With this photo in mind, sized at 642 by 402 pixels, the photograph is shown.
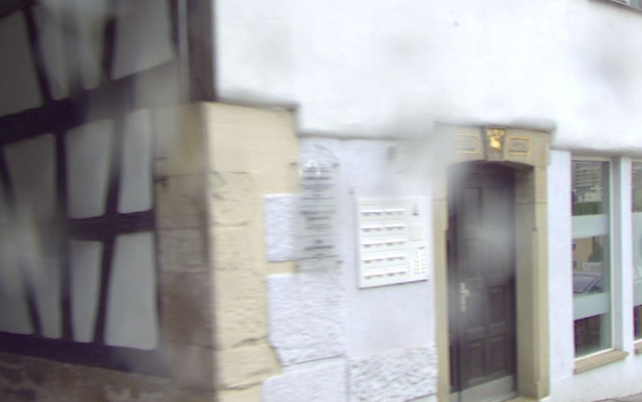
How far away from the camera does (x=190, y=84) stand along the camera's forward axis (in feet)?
16.7

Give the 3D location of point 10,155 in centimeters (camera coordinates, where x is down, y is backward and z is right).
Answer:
(-38, -713, -272)

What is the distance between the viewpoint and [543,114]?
25.5 ft

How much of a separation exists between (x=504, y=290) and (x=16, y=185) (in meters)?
4.52

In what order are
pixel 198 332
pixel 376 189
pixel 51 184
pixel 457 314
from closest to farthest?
pixel 198 332, pixel 376 189, pixel 51 184, pixel 457 314

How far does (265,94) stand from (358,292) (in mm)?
1565

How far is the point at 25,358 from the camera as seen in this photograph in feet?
22.9

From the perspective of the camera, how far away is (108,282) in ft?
20.0

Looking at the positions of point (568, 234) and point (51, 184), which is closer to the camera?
point (51, 184)

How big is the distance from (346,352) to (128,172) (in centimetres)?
198

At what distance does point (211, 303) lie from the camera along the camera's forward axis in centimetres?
506

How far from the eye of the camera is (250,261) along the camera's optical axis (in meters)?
5.25

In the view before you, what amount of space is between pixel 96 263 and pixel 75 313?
49 centimetres

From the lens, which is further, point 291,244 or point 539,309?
point 539,309

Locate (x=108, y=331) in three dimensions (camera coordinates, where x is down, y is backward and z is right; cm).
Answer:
(93, -604, -159)

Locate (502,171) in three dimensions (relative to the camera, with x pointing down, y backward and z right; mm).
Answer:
(-245, -7827, 1647)

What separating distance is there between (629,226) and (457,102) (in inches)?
135

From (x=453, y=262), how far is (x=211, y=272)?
279cm

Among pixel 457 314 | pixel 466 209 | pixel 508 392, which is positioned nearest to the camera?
pixel 457 314

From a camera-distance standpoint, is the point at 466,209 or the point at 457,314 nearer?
the point at 457,314

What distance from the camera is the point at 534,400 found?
301 inches

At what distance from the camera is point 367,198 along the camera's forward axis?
609 cm

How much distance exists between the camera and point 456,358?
719 centimetres
